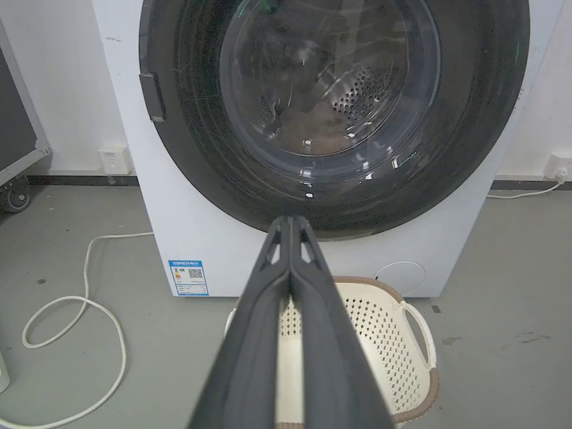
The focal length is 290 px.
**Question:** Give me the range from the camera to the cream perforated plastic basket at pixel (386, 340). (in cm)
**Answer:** ~54.5 centimetres

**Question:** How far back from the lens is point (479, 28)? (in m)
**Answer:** ~0.330 metres

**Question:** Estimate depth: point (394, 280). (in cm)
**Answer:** ~62.8 centimetres

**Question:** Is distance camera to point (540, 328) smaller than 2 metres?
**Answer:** yes

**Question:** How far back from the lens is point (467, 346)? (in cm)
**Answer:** ~59.6 centimetres

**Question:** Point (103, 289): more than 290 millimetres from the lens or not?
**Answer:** yes

